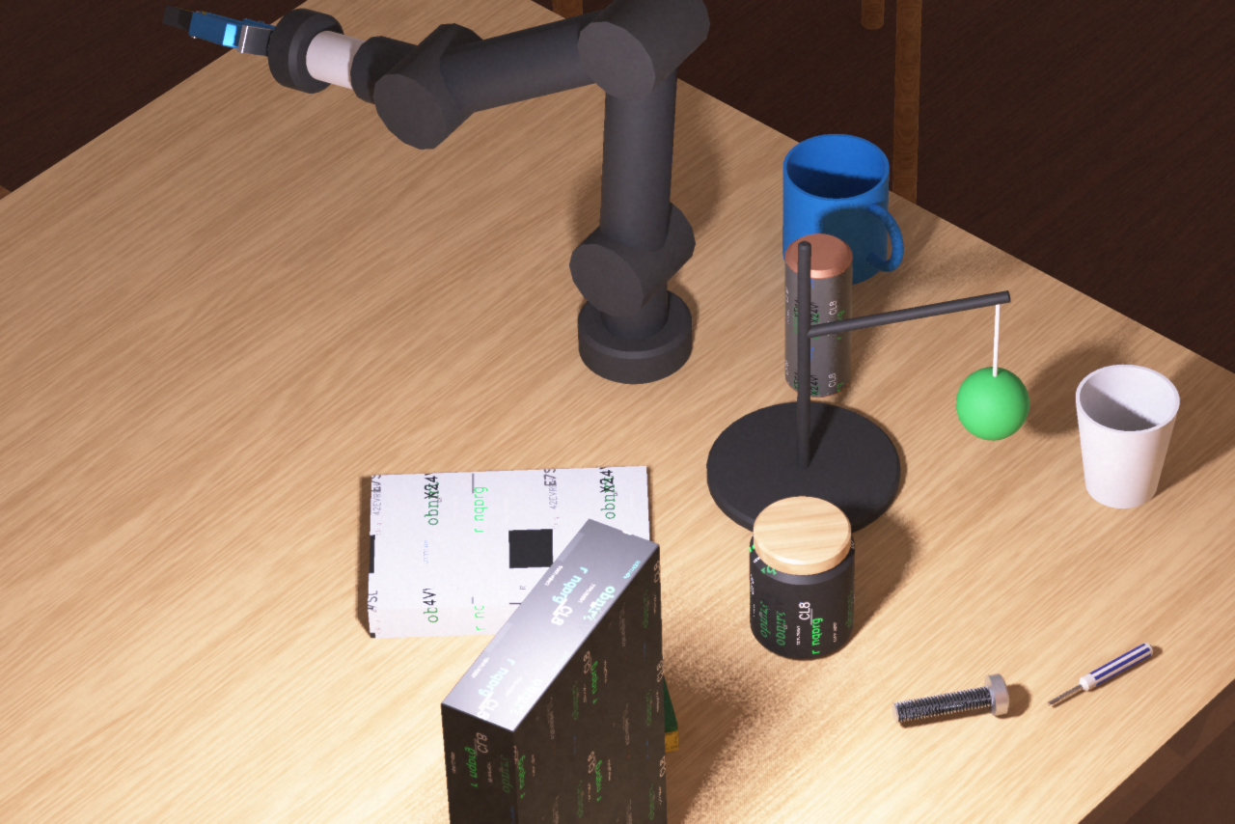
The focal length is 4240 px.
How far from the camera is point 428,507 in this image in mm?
3277

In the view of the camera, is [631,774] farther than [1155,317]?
No

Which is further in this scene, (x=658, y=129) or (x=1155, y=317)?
(x=1155, y=317)

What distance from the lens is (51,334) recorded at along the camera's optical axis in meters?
3.487

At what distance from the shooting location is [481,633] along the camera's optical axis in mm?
3217

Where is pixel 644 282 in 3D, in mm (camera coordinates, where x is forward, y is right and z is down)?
(3345, 21, -102)

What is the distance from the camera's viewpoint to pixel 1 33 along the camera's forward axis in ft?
17.310

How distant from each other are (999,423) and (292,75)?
0.645 metres

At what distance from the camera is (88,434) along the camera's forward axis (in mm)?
3396

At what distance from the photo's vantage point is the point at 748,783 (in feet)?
10.164

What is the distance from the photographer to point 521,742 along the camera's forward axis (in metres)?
2.744

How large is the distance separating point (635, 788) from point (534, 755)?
0.666 feet

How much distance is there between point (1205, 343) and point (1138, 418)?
4.930 ft

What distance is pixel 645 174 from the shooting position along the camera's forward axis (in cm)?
329.1

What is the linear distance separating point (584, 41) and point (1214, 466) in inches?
23.75

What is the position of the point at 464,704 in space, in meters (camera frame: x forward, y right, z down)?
(2.744, -0.099, 0.189)

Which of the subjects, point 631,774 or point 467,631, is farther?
point 467,631
